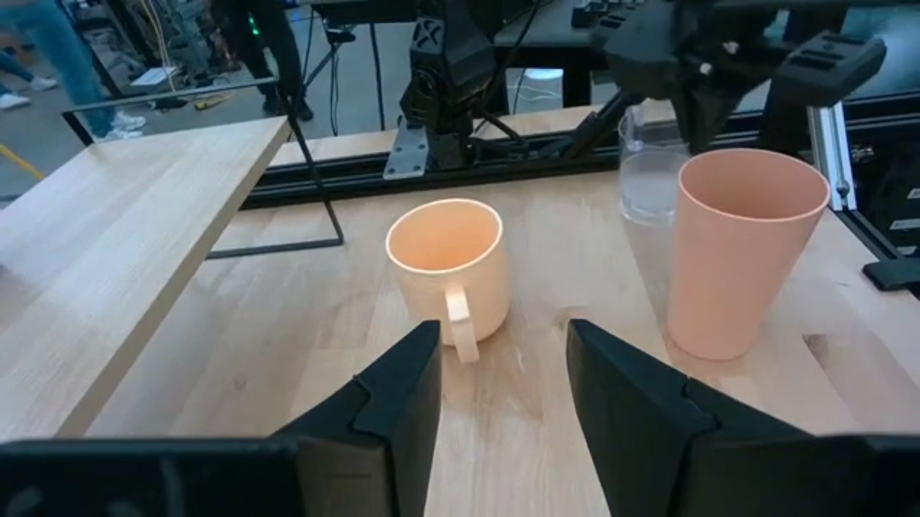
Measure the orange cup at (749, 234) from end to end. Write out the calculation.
True span ≈ 13.9 cm
Edge pixels: (739, 355), (757, 149)
Span in the image = √((757 − 739)² + (355 − 149)²) = 207 px
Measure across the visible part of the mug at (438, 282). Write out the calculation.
True span ≈ 7.8 cm
Edge pixels: (399, 288), (506, 274)
Span in the image = √((506 − 399)² + (288 − 274)²) = 108 px
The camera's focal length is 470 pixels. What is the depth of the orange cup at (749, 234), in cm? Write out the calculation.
Distance = focal length × true span / span in the image = 470 × 13.9 / 207 = 31.6 cm
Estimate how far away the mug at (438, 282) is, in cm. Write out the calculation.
Distance = focal length × true span / span in the image = 470 × 7.8 / 108 = 33.9 cm
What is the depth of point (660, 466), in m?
0.067
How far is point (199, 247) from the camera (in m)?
0.278
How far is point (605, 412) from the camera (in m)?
0.084
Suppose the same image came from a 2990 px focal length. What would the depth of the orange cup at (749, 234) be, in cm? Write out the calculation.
Distance = focal length × true span / span in the image = 2990 × 13.9 / 207 = 200.8 cm
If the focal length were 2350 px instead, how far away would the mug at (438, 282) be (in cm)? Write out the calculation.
Distance = focal length × true span / span in the image = 2350 × 7.8 / 108 = 169.7 cm
